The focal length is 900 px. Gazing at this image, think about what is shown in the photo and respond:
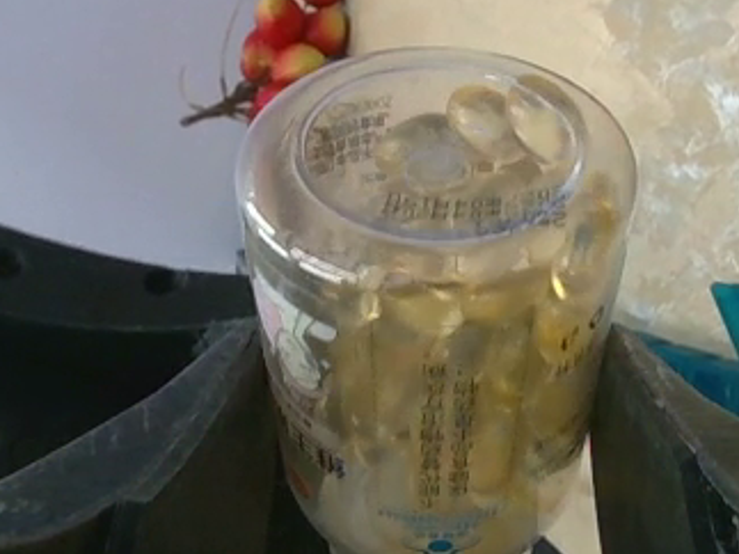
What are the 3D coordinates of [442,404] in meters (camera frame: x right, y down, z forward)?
(0.009, 0.015, 0.108)

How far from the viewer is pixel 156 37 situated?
0.83 meters

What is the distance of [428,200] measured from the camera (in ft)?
0.34

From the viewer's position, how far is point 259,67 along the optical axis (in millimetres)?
685

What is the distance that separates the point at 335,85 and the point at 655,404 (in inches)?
2.30

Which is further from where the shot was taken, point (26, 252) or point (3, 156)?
point (3, 156)

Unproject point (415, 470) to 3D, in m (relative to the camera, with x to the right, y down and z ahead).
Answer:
(0.006, 0.024, 0.116)

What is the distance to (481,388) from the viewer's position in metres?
0.11

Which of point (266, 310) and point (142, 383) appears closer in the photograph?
point (266, 310)

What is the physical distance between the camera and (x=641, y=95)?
0.39 metres

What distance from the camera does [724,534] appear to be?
0.08 meters

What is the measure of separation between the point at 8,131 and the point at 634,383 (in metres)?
0.80

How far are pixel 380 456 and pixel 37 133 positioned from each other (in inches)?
30.83

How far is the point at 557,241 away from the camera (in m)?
0.10

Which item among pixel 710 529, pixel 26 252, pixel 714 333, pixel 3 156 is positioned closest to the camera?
pixel 710 529

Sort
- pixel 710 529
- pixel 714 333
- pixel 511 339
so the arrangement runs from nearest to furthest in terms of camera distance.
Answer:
pixel 710 529
pixel 511 339
pixel 714 333

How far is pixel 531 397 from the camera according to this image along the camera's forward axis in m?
0.11

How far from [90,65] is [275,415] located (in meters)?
0.75

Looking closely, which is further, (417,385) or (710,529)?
(417,385)

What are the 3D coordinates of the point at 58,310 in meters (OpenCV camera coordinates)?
(-0.063, 0.007, 0.190)

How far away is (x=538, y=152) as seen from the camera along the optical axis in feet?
0.36

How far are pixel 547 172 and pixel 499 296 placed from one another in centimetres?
1.9

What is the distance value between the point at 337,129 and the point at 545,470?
0.05 m
